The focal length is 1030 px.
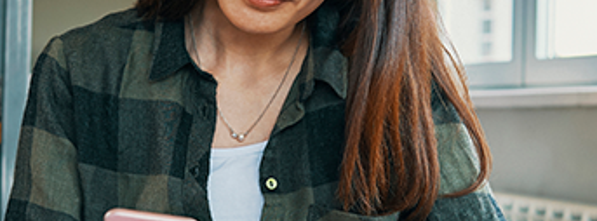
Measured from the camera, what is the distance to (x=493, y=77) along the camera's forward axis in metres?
3.29

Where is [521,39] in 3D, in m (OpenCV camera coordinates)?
(0.66, -0.21, 3.13)

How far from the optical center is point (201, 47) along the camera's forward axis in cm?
119

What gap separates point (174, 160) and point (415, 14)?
0.99 ft

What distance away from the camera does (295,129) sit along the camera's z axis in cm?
115

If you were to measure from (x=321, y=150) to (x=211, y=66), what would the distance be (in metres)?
0.16

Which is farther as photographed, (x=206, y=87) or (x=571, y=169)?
(x=571, y=169)

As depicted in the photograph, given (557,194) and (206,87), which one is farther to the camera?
(557,194)

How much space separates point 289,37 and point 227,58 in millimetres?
79

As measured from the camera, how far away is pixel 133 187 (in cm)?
112

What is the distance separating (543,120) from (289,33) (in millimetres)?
1659

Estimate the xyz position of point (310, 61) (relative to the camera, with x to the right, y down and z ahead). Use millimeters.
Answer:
(13, -55, 1170)

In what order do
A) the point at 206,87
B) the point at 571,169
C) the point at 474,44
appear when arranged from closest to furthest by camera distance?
the point at 206,87 < the point at 571,169 < the point at 474,44

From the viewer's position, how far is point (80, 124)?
1.12 meters

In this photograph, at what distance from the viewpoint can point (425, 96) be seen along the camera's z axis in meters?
1.09

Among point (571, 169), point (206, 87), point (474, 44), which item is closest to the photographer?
point (206, 87)

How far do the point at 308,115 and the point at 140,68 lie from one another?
7.8 inches

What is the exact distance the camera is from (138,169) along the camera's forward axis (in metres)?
1.12

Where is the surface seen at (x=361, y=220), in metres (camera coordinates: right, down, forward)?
(0.06, 0.12, 1.09)

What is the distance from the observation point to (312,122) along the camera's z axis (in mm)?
1151

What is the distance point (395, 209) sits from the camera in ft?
3.52

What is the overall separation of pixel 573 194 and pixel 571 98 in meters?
0.25
